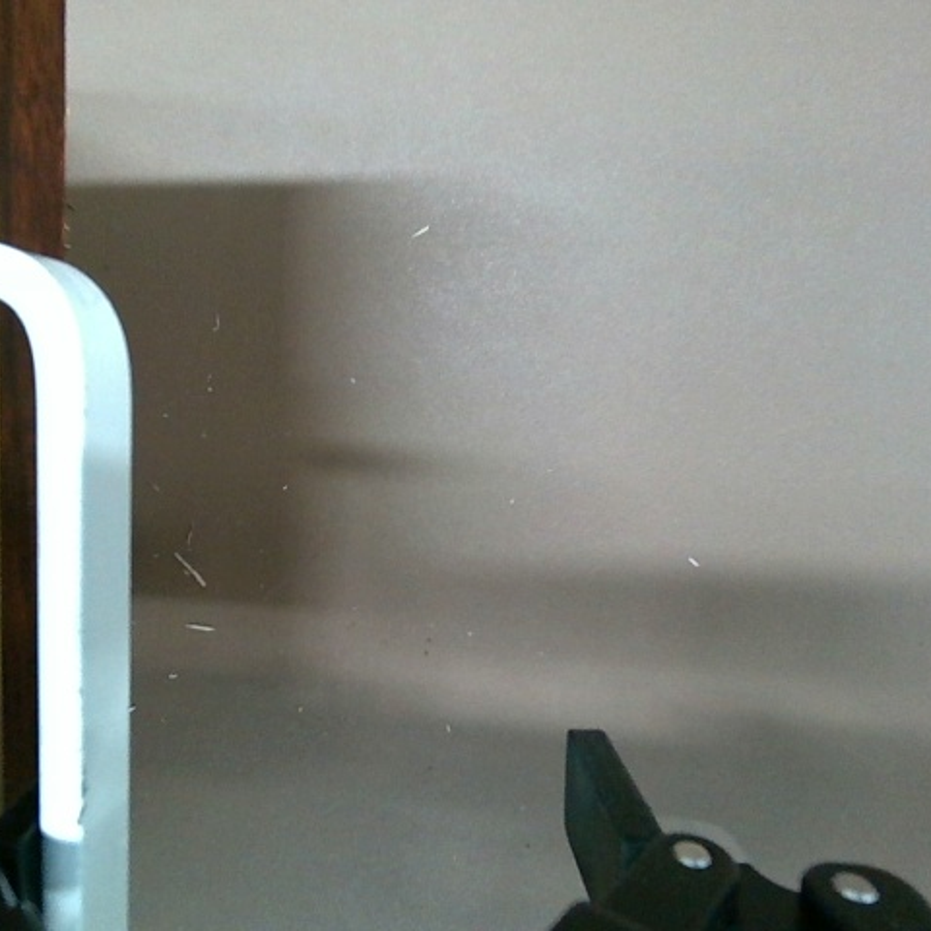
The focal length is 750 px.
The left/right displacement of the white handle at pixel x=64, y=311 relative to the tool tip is 3.4 cm to the left.
